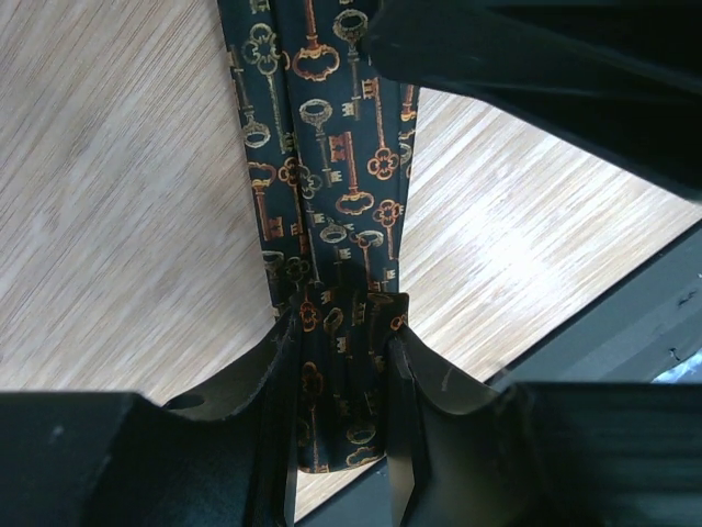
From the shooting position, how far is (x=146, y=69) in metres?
0.115

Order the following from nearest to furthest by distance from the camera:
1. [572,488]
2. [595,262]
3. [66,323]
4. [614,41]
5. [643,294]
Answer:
1. [572,488]
2. [614,41]
3. [66,323]
4. [595,262]
5. [643,294]

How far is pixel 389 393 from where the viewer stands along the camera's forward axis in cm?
9.7

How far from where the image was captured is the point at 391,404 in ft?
0.311

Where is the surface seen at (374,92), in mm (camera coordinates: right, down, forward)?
(6, -50, 123)

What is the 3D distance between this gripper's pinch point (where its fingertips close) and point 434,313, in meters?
0.066

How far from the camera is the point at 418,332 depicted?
0.671 feet

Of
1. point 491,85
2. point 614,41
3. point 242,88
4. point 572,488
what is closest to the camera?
point 572,488

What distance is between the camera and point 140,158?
5.05 inches

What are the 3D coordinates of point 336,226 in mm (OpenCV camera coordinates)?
(-5, -13, 142)

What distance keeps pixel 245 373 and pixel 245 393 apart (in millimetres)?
12

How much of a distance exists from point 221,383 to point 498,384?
0.660ft

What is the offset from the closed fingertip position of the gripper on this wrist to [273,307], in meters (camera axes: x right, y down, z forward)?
(-0.026, -0.003, 0.011)

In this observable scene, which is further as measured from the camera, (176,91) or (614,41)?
(176,91)

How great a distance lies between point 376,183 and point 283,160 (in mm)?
30

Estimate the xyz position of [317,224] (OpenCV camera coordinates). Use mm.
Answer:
(-11, -14, 141)

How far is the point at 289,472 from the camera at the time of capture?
0.092 m

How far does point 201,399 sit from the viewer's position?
7.2 centimetres

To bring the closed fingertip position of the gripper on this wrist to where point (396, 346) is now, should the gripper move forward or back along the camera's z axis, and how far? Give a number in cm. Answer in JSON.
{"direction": "back", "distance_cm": 4.4}

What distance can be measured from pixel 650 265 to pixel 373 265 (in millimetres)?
161

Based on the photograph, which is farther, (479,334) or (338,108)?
(479,334)

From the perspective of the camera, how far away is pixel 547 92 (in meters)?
0.087

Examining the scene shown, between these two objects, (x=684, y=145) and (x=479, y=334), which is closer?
(x=684, y=145)

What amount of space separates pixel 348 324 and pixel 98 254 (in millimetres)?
87

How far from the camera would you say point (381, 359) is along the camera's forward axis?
0.416 feet

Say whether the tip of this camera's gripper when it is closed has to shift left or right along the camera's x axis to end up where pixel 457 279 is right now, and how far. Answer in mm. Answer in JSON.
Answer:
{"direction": "right", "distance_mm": 50}

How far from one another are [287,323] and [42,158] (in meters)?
0.084
